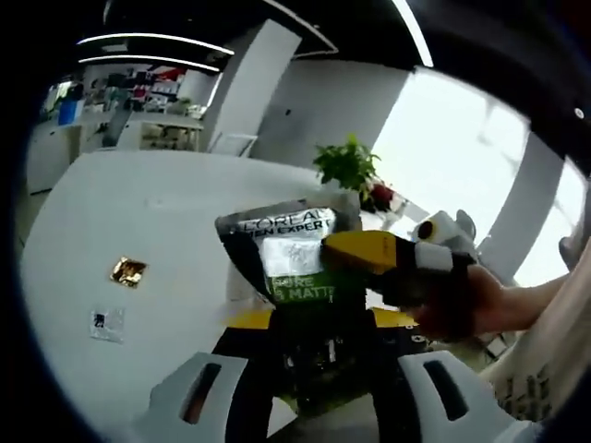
**Question:** Tell me which of the surface at x=297, y=303 and the surface at x=313, y=89 sits nearer to the lens.
**Answer:** surface at x=297, y=303

**Question:** Tell me how far into the scene the surface at x=175, y=88 sits, measured from the camera. I need it in m. Roughly is fine. Leave out the unit.
**Answer:** 3.2

**Question:** Identify whichever of the surface at x=170, y=162 and the surface at x=237, y=324 lies farther from the camera.
**Answer:** surface at x=170, y=162

